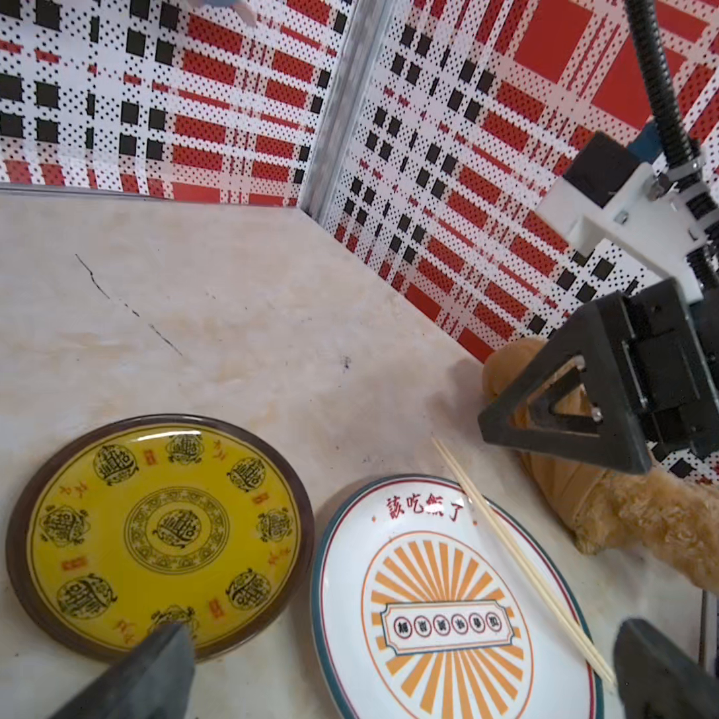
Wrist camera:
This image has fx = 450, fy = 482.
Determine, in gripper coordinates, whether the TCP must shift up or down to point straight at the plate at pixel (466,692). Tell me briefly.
It's down.

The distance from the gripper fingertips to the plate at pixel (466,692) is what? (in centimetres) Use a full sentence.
Measured from the fingertips, the plate at pixel (466,692) is 20.7 centimetres away.

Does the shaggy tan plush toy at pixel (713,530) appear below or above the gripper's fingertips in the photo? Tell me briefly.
The shaggy tan plush toy at pixel (713,530) appears above the gripper's fingertips in the photo.

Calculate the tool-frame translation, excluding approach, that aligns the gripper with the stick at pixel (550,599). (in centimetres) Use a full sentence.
It's 10.7 centimetres to the right and 18.1 centimetres down in the gripper's frame.

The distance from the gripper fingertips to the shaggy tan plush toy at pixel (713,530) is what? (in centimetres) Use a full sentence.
Measured from the fingertips, the shaggy tan plush toy at pixel (713,530) is 32.4 centimetres away.

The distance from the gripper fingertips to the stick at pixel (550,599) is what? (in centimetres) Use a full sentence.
Measured from the fingertips, the stick at pixel (550,599) is 26.5 centimetres away.

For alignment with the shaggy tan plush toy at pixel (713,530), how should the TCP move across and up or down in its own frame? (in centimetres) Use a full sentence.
Move the gripper 22.6 centimetres to the right and 14.1 centimetres down.

